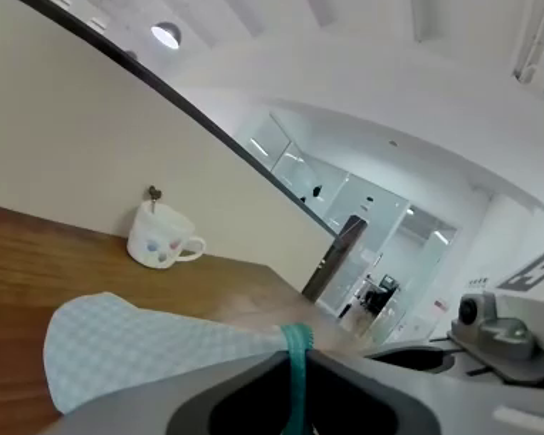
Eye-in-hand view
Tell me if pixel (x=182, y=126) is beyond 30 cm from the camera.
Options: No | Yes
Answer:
Yes
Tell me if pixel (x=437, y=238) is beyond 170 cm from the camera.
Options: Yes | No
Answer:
Yes
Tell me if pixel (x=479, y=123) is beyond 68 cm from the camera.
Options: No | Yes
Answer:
Yes
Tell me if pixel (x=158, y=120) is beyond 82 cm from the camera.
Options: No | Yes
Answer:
No
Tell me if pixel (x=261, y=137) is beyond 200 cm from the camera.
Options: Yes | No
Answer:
Yes
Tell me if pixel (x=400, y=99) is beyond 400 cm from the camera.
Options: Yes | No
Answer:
No
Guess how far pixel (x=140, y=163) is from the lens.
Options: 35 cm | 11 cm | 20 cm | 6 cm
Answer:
35 cm
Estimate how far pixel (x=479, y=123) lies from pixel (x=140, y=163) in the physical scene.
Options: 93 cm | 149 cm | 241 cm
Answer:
241 cm
